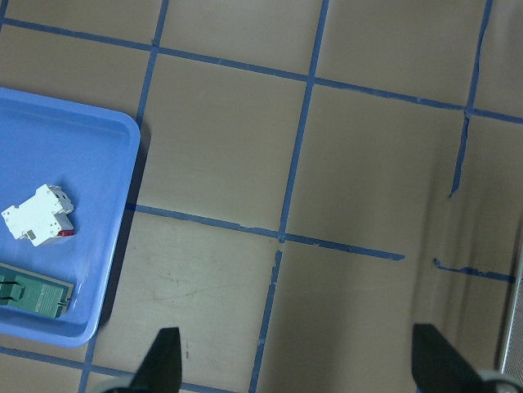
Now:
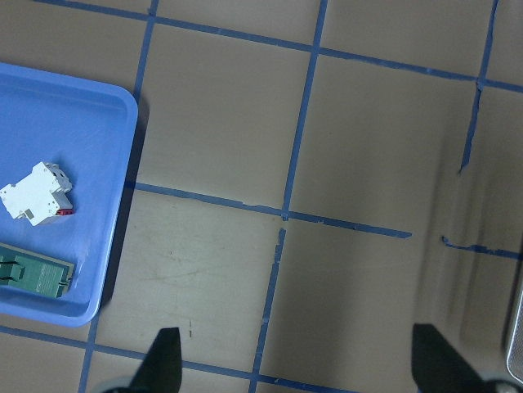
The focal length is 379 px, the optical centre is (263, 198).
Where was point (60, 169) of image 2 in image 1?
[63, 192]
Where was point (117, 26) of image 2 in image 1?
[121, 55]
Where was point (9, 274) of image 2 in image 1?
[9, 294]
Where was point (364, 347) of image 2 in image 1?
[359, 369]
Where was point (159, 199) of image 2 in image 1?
[159, 221]
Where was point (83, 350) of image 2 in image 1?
[80, 371]
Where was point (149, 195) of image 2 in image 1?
[149, 217]
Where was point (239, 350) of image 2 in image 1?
[235, 371]
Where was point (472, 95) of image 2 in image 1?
[461, 123]
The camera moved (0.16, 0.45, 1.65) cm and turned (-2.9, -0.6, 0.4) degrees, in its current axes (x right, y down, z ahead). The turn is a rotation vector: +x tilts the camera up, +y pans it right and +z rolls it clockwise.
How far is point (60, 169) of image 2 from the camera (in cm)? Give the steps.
Same point in image 1: (63, 192)
Lens distortion: small
Without the rotation = (63, 192) rotated by (2.9, 0.6, -0.4) degrees = (68, 174)
Parallax in x = 68 - 60 = 8 px, too small to triangulate
Depth by eye ≈ 53.5 cm
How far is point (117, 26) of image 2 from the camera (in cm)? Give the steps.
Same point in image 1: (121, 55)
Lens distortion: small
Without the rotation = (121, 55) rotated by (2.9, 0.6, -0.4) degrees = (122, 34)
Parallax in y = 34 - 26 = 8 px, too small to triangulate
Depth by eye ≈ 54.5 cm
